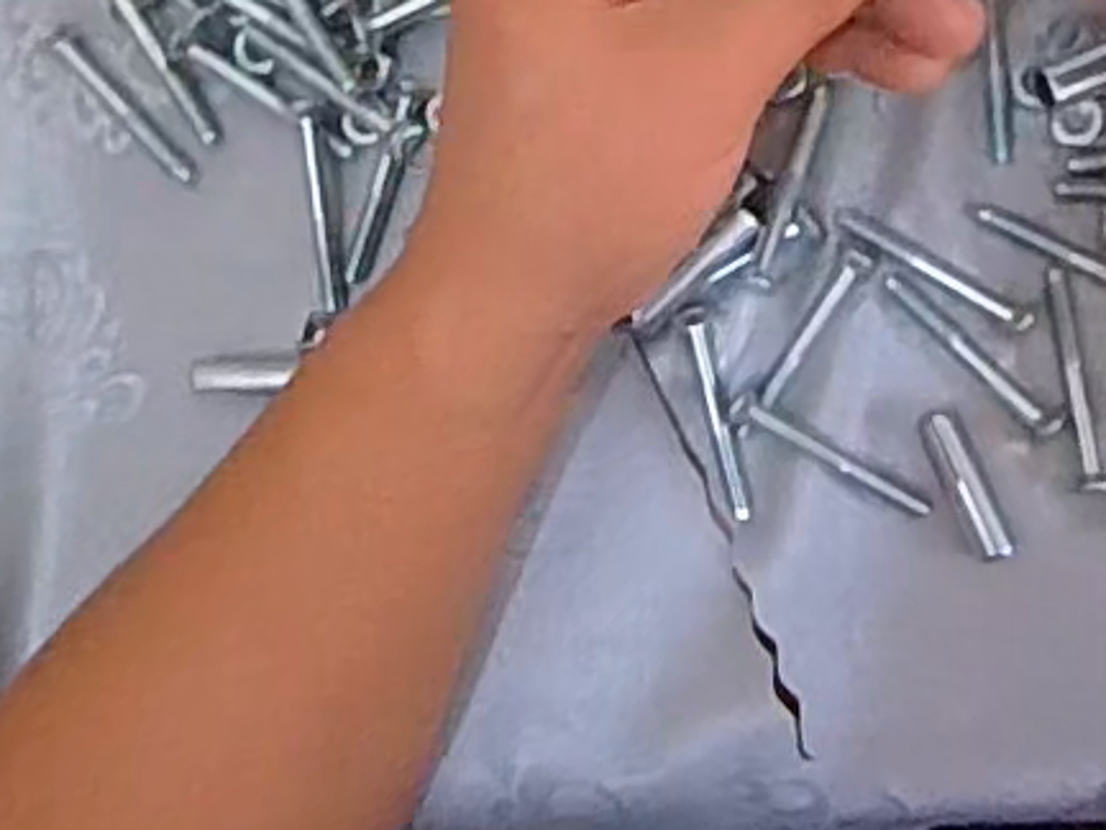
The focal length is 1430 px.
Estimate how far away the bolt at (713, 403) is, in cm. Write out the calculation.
Edges: (693, 310), (742, 523)
Actual span ≈ 5.6 cm
Apparent span = √((742 - 693)² + (523 - 310)²) = 219 px
Distance from the camera = focal length · actual span / apparent span = 1430 · 5.6 / 219 = 36.6 cm
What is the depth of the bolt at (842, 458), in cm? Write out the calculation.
Edges: (735, 406), (932, 509)
Actual span ≈ 5.6 cm
Apparent span = √((932 - 735)² + (509 - 406)²) = 222 px
Distance from the camera = focal length · actual span / apparent span = 1430 · 5.6 / 222 = 36.1 cm
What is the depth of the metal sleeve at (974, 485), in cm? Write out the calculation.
Edges: (932, 412), (1001, 559)
Actual span ≈ 4.0 cm
Apparent span = √((1001 - 932)² + (559 - 412)²) = 162 px
Distance from the camera = focal length · actual span / apparent span = 1430 · 4.0 / 162 = 35.3 cm
